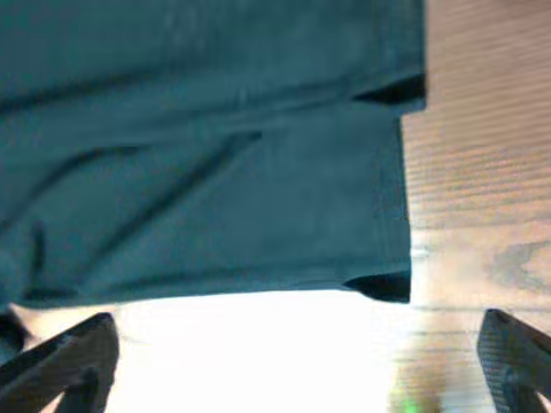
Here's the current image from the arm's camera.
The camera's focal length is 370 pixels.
fingers to the dark fabric at pixel 167,150 how far
Answer: 0.206 meters
